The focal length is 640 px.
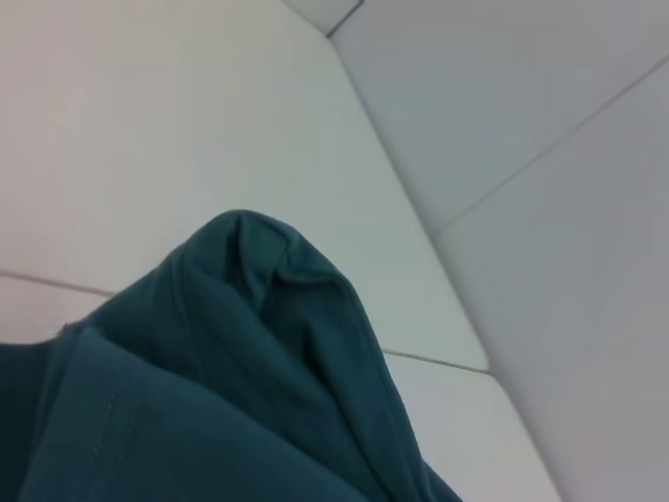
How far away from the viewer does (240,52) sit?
0.694 metres

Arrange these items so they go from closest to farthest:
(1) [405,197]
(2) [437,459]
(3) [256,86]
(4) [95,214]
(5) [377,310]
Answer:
(4) [95,214] → (2) [437,459] → (5) [377,310] → (3) [256,86] → (1) [405,197]

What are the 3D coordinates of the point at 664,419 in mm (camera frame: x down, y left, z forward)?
(158, -324, 619)

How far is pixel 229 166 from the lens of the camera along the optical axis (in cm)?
53.2

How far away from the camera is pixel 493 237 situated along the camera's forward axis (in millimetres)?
771

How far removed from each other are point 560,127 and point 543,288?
0.189 m

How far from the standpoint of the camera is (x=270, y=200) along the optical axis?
55.1 centimetres

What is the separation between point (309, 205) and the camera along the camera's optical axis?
60.3 cm

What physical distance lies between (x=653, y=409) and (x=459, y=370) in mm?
189

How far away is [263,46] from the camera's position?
29.85 inches

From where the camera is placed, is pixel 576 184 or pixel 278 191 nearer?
pixel 278 191

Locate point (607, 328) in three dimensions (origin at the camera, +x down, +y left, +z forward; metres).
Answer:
(0.076, -0.291, 0.668)

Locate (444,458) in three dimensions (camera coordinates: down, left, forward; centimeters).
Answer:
(16.5, -9.5, 52.2)

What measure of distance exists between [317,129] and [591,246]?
330mm

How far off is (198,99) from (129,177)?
0.161 meters

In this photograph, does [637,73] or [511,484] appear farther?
[637,73]

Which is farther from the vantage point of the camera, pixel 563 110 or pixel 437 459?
pixel 563 110

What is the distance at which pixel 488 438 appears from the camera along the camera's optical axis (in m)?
0.603

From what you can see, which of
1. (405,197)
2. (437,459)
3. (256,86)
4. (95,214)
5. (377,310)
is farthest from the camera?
(405,197)

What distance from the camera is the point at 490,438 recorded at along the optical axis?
0.607 metres

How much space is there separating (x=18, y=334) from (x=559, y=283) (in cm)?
57.5

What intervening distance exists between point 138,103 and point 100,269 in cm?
17.8

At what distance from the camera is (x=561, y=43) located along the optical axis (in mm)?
758
